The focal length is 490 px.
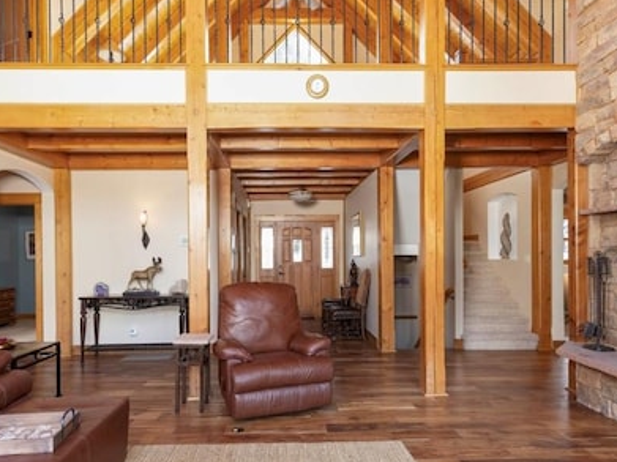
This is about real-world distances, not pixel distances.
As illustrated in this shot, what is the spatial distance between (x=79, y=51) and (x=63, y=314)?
322cm

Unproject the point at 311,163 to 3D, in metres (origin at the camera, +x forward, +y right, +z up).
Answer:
(6.37, 0.04, 0.85)

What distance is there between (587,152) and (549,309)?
3005 mm

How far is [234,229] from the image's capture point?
7400 millimetres

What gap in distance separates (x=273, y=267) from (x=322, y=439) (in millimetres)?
7493

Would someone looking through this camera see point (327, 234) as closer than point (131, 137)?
No

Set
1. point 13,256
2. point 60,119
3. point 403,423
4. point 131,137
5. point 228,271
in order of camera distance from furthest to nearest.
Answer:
point 13,256 → point 228,271 → point 131,137 → point 60,119 → point 403,423

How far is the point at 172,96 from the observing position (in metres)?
4.40

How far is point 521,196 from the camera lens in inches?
327

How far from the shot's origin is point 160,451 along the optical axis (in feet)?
10.2

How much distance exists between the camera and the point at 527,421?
3649 mm

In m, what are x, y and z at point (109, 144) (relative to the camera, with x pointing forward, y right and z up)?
(5.62, -2.24, 0.96)

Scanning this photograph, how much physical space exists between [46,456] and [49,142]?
14.5 ft

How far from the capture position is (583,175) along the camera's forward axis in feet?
14.5

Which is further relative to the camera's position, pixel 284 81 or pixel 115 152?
pixel 115 152

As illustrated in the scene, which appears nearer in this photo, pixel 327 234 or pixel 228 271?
pixel 228 271

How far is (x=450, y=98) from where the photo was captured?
4.49m

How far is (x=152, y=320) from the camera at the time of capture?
21.4ft

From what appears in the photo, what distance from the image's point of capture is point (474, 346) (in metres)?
6.62

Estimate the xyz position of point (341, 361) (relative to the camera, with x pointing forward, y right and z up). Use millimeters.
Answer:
(5822, 399, -1583)

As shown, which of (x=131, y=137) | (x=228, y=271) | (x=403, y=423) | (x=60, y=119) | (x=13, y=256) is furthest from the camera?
(x=13, y=256)

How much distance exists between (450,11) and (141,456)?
554 centimetres

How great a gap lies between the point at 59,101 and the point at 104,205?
242cm
